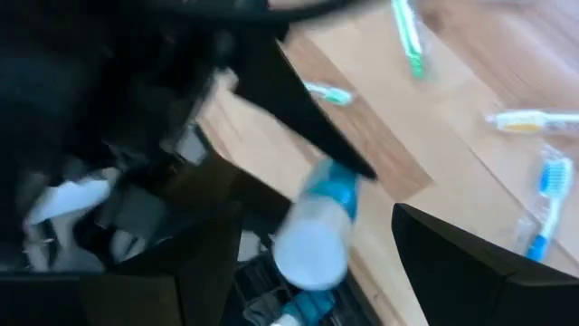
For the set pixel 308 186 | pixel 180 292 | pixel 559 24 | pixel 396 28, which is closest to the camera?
pixel 180 292

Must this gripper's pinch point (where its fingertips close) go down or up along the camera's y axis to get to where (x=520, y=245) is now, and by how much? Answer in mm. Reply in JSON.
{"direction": "down", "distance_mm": 52}

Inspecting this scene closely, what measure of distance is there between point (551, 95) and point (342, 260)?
24.7 centimetres

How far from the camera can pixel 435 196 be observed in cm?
28.6

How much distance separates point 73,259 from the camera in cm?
10.8

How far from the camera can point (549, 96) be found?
0.739ft

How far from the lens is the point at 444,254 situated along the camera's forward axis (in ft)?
0.244

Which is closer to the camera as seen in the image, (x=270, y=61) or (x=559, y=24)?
(x=270, y=61)

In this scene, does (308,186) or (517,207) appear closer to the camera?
(308,186)

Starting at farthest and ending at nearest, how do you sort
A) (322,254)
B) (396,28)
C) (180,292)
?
(396,28)
(322,254)
(180,292)

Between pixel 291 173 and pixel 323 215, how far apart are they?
11.73 inches

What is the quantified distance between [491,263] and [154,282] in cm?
6.9

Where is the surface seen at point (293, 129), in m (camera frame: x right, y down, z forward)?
(0.001, -0.013, 0.107)

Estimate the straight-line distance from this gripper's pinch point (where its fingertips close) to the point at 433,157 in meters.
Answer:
0.217

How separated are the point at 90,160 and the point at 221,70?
2.04 inches

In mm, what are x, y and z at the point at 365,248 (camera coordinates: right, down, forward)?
(88, 98, 339)

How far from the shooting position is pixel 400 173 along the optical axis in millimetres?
303

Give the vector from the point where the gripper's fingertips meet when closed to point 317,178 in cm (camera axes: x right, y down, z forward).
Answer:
(0.0, -1.3, 0.8)

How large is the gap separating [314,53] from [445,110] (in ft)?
0.518

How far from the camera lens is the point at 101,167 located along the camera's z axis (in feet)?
0.321

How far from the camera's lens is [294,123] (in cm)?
10.6

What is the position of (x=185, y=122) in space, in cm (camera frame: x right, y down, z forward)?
(-4.1, -1.6, 11.4)

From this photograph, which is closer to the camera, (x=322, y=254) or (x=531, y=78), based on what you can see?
(x=322, y=254)

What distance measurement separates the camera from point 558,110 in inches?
8.79

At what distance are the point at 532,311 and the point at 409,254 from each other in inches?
1.61

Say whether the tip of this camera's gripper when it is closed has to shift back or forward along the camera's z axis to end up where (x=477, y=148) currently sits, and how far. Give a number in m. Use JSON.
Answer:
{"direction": "forward", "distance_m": 0.150}

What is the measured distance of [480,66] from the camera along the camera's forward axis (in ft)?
0.816
